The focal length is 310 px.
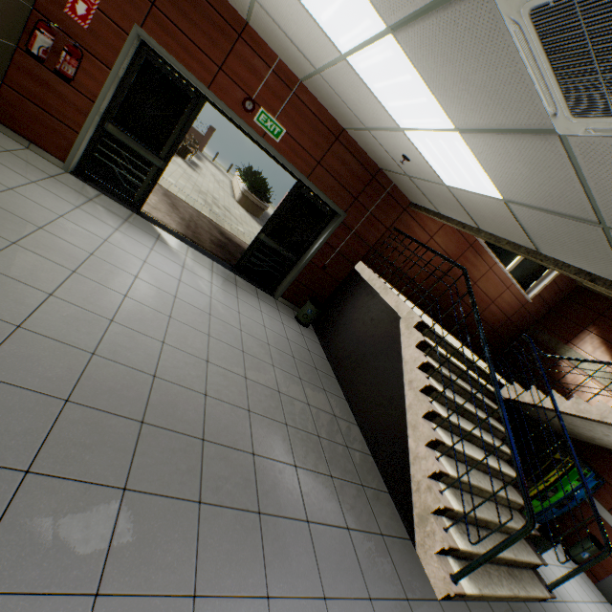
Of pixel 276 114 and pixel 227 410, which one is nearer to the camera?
pixel 227 410

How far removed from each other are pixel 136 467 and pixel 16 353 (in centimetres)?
111

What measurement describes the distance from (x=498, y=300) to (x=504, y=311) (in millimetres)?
503

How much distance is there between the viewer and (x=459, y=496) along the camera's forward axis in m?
3.65

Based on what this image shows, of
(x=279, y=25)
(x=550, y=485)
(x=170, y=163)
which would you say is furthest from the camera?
(x=170, y=163)

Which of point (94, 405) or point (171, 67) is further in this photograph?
point (171, 67)

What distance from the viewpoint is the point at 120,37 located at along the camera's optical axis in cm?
409

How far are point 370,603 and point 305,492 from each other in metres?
0.89

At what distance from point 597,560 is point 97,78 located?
9.22m

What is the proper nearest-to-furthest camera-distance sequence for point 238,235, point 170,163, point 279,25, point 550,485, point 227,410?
point 227,410, point 279,25, point 550,485, point 238,235, point 170,163

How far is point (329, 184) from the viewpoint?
223 inches

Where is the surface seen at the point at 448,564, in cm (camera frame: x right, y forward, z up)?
(145, 310, -262)

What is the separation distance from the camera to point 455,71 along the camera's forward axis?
2129 mm

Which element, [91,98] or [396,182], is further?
[396,182]

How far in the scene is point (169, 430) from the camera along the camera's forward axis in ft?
7.77

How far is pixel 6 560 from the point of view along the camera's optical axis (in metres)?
1.33

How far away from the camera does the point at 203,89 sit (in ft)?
14.9

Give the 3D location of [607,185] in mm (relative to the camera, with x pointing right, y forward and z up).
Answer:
(1974, 2002, 791)

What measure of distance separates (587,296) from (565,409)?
15.5 ft

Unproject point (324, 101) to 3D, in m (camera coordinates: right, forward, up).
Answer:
(0.29, 4.79, 3.19)

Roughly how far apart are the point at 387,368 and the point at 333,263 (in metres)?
2.65

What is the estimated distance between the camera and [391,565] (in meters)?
2.82

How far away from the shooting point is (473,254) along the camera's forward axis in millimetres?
7281
